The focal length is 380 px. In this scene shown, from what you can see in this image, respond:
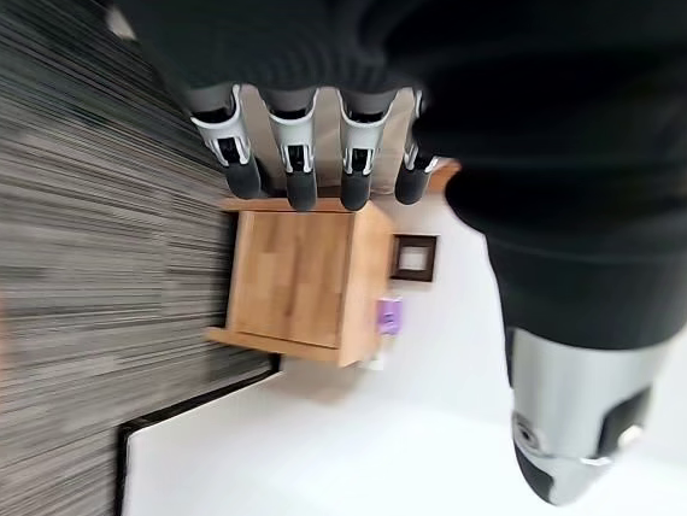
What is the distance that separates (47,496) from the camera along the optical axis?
0.64m

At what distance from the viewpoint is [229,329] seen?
0.93 m

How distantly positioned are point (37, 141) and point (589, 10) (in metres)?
0.75

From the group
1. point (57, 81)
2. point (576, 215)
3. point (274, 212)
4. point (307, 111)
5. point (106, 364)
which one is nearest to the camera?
point (576, 215)

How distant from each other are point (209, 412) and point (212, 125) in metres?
0.89

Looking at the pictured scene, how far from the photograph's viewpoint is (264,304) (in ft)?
2.95

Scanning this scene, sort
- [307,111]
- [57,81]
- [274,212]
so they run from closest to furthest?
[307,111], [57,81], [274,212]

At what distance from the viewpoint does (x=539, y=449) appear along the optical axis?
114mm

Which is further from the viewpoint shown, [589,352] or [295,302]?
[295,302]

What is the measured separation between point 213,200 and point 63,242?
349 mm

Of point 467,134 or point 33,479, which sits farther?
point 33,479

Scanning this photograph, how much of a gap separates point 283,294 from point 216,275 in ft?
0.66

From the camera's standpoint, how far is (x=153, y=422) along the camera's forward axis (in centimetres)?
79.8

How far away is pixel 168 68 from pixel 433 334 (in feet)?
3.49

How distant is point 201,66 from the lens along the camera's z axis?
0.237ft

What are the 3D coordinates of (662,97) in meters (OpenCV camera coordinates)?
(0.045, -0.023, 0.054)

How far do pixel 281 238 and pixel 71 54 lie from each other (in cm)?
47.7

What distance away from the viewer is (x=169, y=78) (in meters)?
0.08

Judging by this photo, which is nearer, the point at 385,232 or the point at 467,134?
the point at 467,134

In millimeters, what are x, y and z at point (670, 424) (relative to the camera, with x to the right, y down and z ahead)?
(825, 421, 896)

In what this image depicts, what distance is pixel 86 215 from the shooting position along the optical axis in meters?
0.67

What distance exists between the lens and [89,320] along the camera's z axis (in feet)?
2.27

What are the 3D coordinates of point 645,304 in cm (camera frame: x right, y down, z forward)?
(5.3, 0.8, 6.5)
